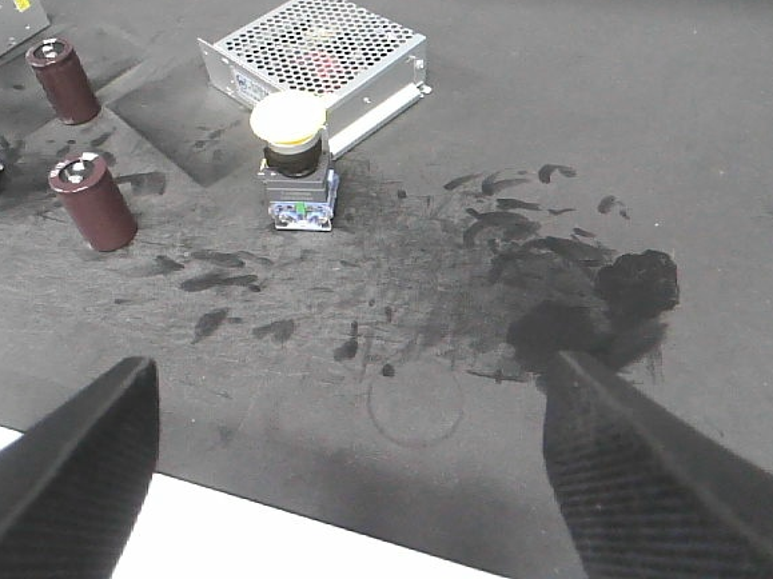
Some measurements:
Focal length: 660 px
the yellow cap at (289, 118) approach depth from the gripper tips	0.23 m
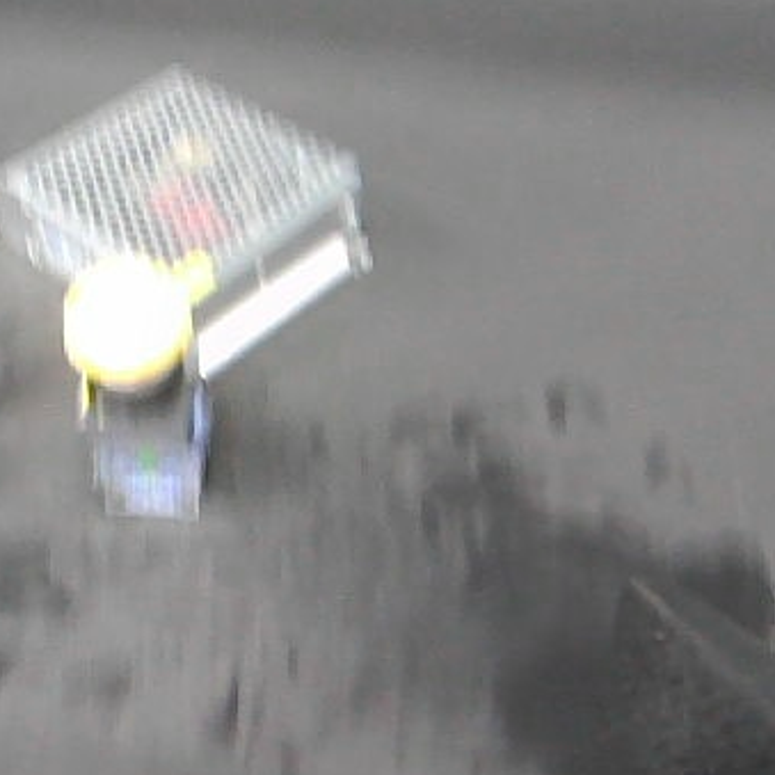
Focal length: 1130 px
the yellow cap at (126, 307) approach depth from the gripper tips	0.23 m
